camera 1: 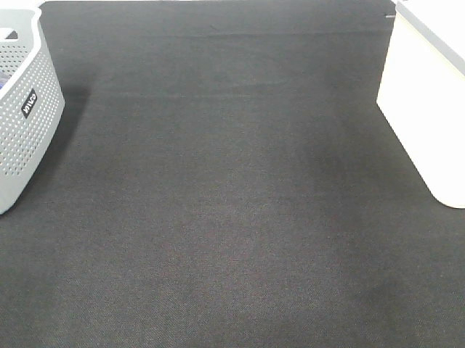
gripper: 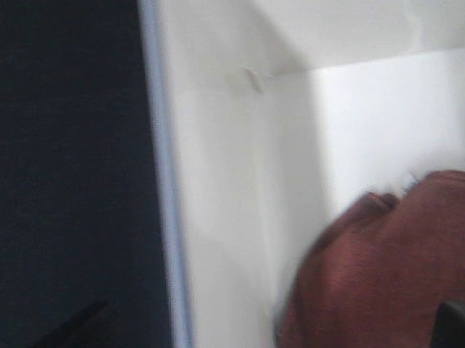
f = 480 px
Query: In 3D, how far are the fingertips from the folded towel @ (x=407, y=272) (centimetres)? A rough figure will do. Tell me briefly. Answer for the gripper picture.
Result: 28 cm.
